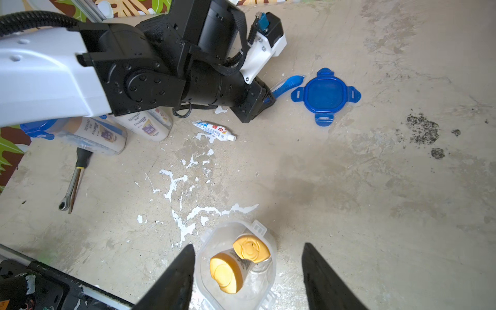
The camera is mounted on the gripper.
Question: Which way to the small white toothpaste tube seen at x=217, y=130 from the tool tip, left or right? Answer in JSON.
Answer: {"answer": "left"}

Question: Which way to the blue clip lid seen at x=324, y=95 from the tool tip, left or right? Answer in JSON.
Answer: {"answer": "right"}

Question: From the fingertips, how far forward (along the gripper axis) is the small white toothpaste tube seen at x=217, y=130 (cm)? Answer in JSON.
Answer: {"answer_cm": 29.2}

Question: At what distance from the camera does the blue clip lid seen at x=324, y=95 appear (cm)? Answer in JSON.
Answer: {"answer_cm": 35.6}

